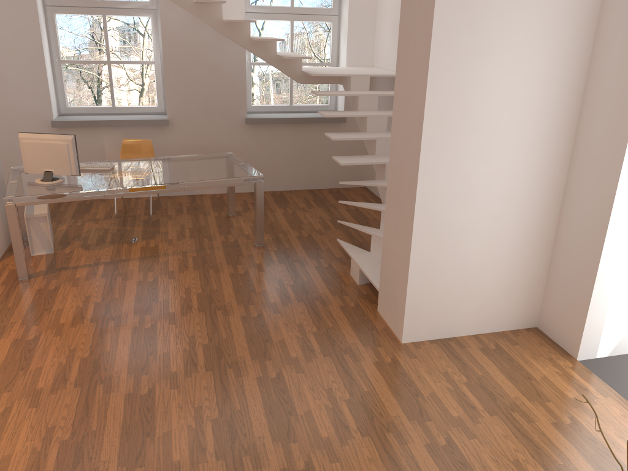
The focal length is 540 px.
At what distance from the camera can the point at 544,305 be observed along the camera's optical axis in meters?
4.09

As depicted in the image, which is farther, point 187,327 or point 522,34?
point 187,327

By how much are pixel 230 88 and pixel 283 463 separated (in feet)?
16.7

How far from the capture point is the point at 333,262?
17.2 feet

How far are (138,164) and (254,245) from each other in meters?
1.44

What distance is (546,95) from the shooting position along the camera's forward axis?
3.50m

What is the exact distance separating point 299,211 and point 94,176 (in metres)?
2.44

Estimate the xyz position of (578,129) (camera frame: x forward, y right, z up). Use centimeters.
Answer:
(363, 176, 71)

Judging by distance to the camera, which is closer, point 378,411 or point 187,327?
point 378,411

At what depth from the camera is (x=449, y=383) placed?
3.49 metres

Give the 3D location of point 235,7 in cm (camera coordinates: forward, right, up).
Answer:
(650, -93, 272)

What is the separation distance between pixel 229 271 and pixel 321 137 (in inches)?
118

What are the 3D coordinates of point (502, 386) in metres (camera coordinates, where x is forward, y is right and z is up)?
(3.48, 1.21, -0.96)

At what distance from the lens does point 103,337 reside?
12.8ft

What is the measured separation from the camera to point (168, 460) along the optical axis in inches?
111

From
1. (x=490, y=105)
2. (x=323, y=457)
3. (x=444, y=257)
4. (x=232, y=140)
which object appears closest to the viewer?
(x=323, y=457)

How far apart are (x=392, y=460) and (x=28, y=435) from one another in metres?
1.97

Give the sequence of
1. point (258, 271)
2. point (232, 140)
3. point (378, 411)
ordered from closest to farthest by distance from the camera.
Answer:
point (378, 411), point (258, 271), point (232, 140)

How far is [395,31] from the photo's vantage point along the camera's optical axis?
21.0 feet

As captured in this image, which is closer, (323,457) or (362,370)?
(323,457)

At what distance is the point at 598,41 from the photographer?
11.2ft

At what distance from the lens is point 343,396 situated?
11.0ft

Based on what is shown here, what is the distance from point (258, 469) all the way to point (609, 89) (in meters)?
3.02
